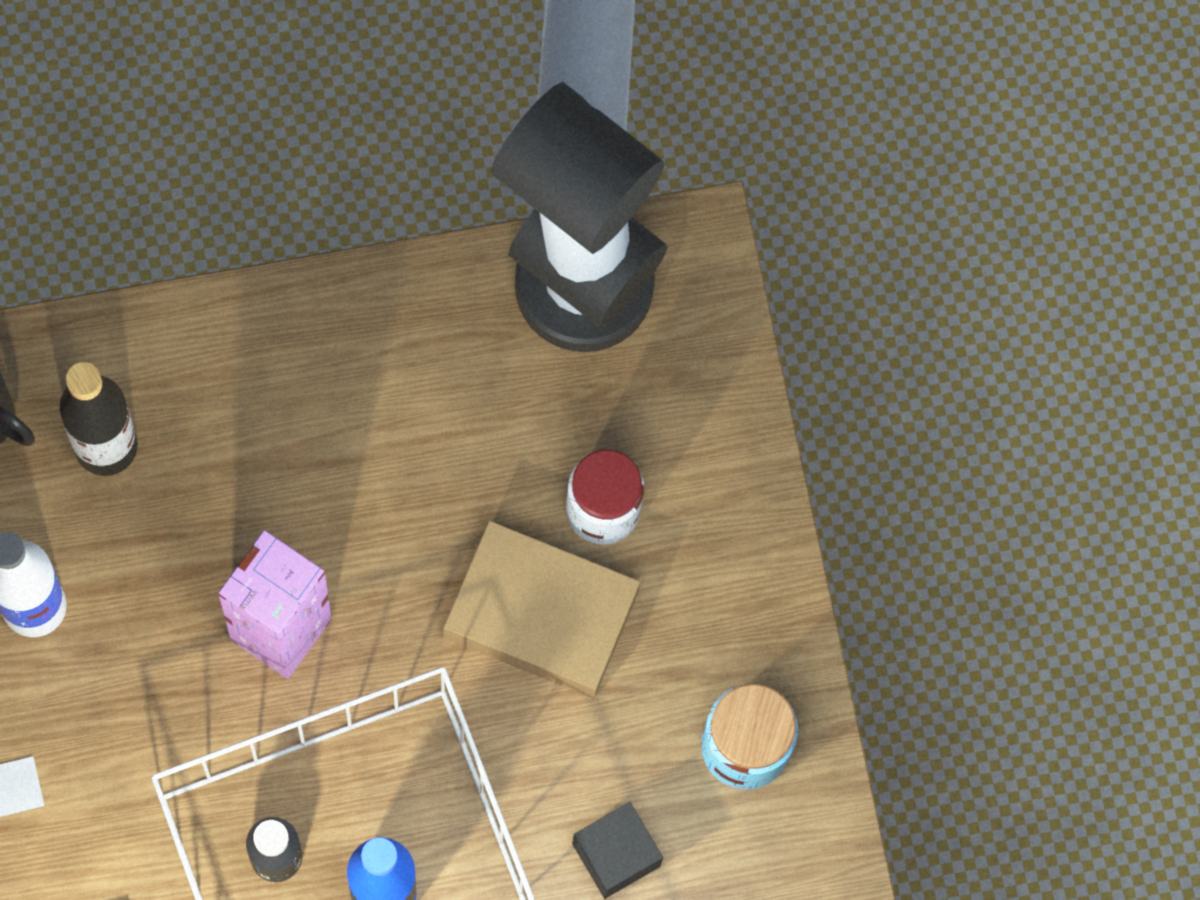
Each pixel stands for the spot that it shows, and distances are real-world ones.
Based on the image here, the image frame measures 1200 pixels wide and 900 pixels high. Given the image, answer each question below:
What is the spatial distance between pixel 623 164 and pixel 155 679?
0.714 metres

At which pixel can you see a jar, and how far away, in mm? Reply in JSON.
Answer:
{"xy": [749, 736], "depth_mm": 3496}

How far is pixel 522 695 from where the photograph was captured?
11.834 feet

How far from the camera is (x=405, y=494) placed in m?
3.652

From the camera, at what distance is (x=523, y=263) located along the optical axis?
358.9cm

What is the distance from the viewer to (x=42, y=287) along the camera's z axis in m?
4.512

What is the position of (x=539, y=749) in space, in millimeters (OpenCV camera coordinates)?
(-56, 277, 3595)

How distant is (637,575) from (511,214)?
3.302 ft

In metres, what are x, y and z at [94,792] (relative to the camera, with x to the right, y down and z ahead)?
(-0.464, 0.314, 3.570)

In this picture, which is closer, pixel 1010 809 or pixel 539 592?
pixel 539 592

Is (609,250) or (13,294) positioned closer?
(609,250)

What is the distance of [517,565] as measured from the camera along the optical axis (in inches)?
141.40

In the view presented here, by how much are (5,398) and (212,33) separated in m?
1.117

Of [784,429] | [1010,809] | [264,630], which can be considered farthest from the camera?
[1010,809]

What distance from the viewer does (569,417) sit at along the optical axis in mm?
3676

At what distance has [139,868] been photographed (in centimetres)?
355.3

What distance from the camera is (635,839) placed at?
3517 mm

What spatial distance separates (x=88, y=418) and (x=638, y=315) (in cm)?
53.7
